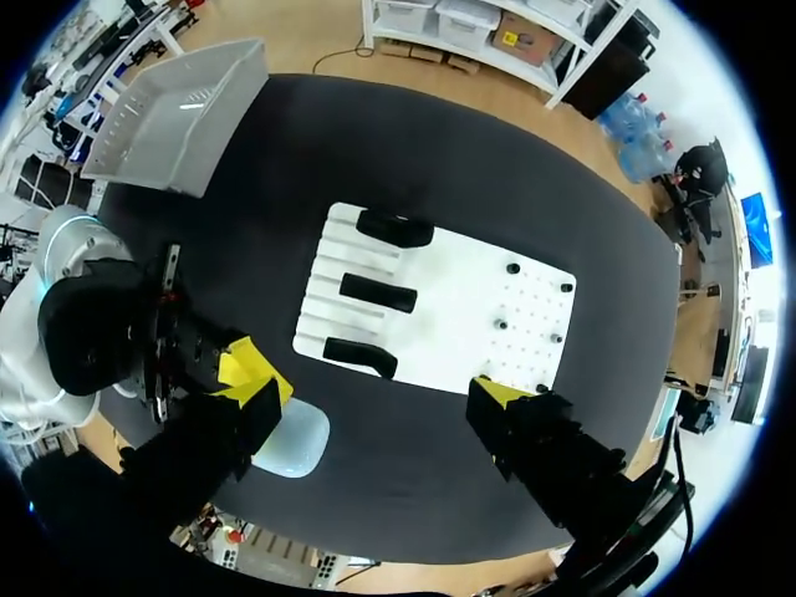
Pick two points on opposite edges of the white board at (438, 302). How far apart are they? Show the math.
True span ≈ 15.7 cm
Endpoints: (417, 384), (457, 233)
Span in the image = √((457 - 417)² + (384 - 233)²) = 156 px
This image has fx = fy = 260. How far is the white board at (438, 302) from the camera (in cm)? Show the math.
Depth = focal length · true span / span in the image = 260 · 15.7 / 156 = 26.2 cm
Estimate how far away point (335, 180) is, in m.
0.265
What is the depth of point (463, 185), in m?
0.266
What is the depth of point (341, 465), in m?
0.253
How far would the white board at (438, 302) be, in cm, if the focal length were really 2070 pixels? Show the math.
Depth = focal length · true span / span in the image = 2070 · 15.7 / 156 = 208.3 cm
